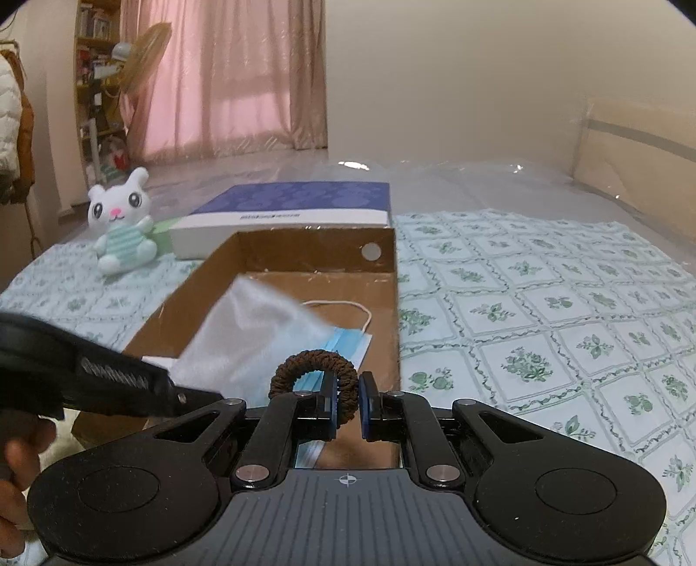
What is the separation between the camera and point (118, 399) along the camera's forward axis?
9.9 centimetres

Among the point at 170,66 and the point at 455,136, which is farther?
the point at 170,66

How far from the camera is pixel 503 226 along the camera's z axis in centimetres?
57.0

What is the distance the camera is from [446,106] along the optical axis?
1.12 metres

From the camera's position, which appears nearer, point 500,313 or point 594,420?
point 594,420

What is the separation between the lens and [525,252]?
18.40 inches

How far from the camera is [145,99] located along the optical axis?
1.55 metres

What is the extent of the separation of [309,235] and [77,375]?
35.5cm

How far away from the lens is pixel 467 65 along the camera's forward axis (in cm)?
101.7

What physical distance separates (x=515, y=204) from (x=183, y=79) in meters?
2.06

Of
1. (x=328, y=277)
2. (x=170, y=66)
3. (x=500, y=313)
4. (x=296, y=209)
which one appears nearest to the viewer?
(x=500, y=313)

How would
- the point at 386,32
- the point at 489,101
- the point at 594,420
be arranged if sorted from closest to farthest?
the point at 594,420 → the point at 386,32 → the point at 489,101

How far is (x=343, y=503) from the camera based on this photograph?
4.9 centimetres

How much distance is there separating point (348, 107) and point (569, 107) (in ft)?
3.52

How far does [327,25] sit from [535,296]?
123.7 cm

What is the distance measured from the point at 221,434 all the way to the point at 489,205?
0.79 meters

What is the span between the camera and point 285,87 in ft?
5.39

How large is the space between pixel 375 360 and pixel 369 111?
1.16 metres

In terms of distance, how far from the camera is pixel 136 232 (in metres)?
0.47

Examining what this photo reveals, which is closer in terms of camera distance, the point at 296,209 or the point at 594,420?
the point at 594,420

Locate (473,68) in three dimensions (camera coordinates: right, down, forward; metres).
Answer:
(0.527, -0.965, 1.025)

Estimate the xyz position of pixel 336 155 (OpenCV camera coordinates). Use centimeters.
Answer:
(-4.1, -58.6, 122.6)

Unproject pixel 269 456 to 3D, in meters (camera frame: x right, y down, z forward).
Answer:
(-0.016, 0.033, 0.062)
